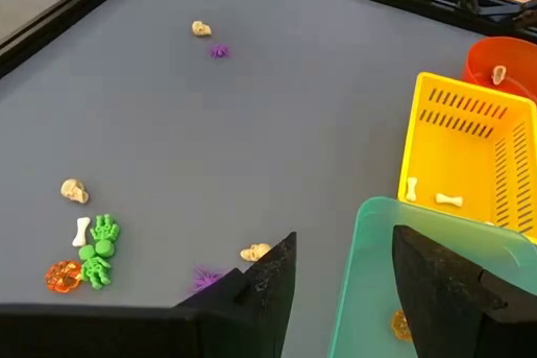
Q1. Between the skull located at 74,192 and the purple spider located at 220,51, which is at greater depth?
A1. The purple spider, it's more distant.

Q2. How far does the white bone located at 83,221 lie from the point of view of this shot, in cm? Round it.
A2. Maybe 27 cm.

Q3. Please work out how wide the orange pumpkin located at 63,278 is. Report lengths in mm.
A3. roughly 23 mm

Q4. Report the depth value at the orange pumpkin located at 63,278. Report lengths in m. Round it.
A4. It's 0.25 m away.

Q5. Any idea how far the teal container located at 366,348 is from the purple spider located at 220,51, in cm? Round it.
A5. Estimated: 35 cm.

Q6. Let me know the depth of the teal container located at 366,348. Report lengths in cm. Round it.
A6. Its depth is about 25 cm.

